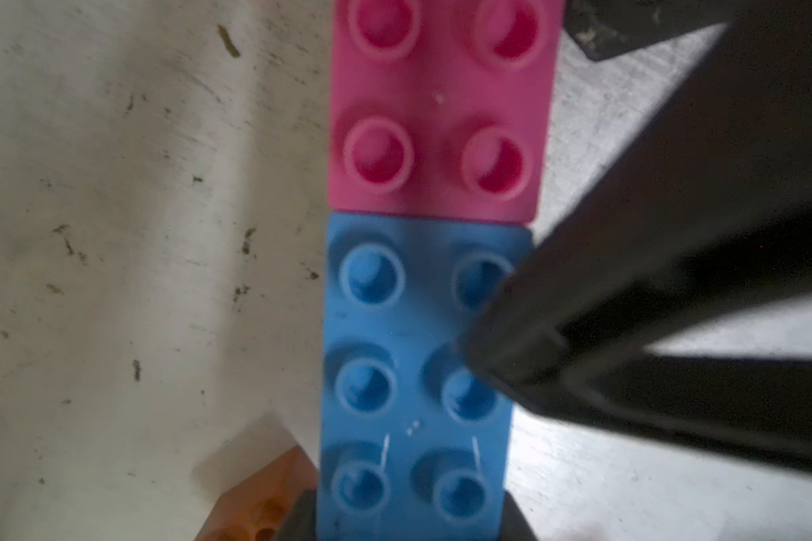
For the tool to point directly at the long blue brick near 414,420, does it move up or down in the camera picture? Reply in plain English. Going by the hand-eye camera, the hand must shift toward the long blue brick near 414,420 up.
From the jaws, how far left or right is the orange brick near 249,513? Roughly is fine. Reply in plain English. In the left-right direction, the orange brick near 249,513 is displaced from the claw by 4 centimetres left.
Euclidean distance, fingertips → the pink lego brick near 440,150? Roughly is fine. Reply in plain English. The separation between the fingertips and the pink lego brick near 440,150 measures 7 centimetres.
